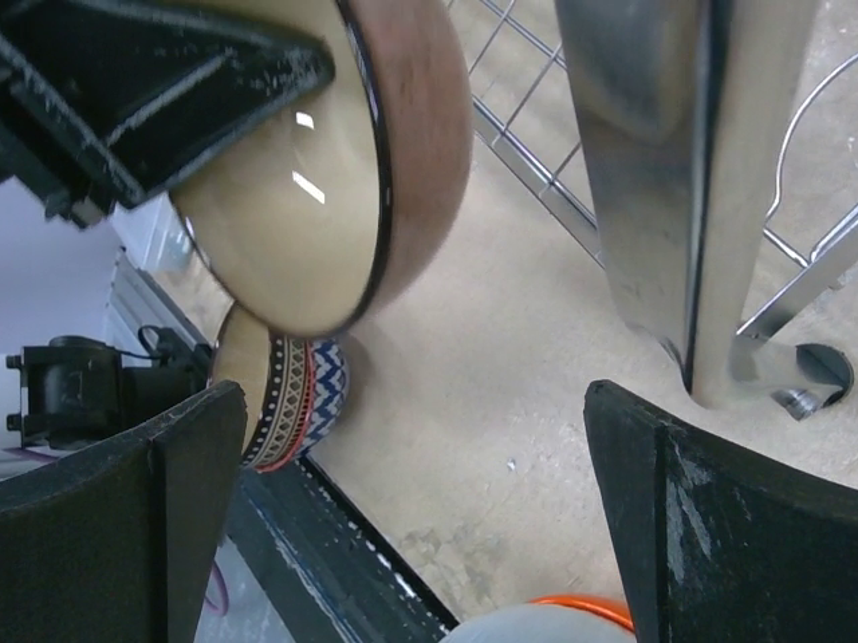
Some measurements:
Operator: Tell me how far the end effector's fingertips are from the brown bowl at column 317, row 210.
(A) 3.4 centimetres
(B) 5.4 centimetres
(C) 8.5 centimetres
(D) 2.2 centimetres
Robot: C
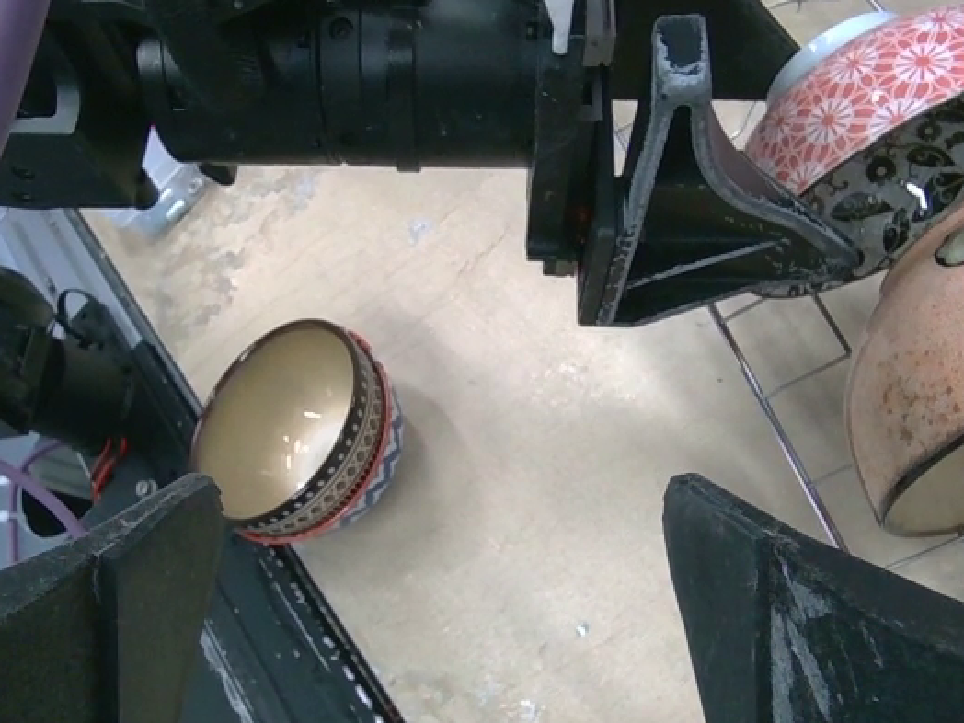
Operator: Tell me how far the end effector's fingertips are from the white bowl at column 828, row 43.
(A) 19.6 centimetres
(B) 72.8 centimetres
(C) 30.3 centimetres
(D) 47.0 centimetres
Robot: A
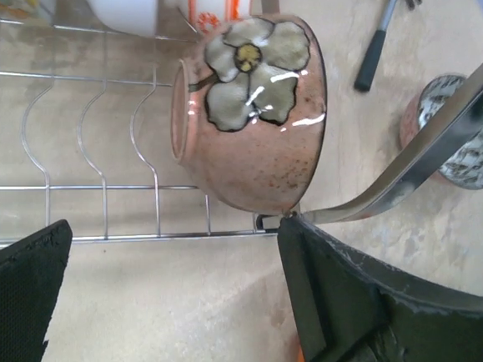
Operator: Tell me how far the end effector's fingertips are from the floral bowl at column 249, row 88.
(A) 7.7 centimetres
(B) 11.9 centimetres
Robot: A
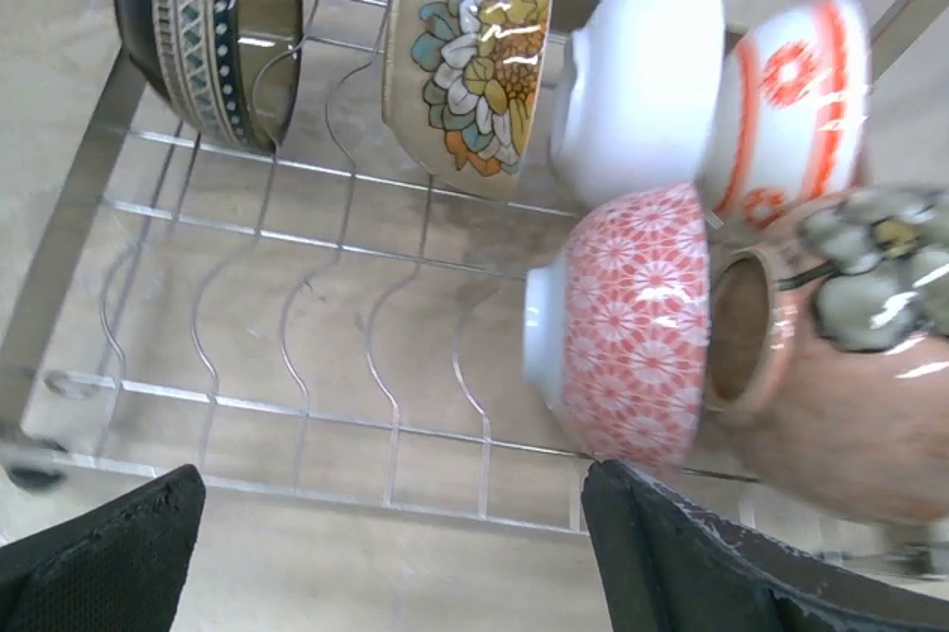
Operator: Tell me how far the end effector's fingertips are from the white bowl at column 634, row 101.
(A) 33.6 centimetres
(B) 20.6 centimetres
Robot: B
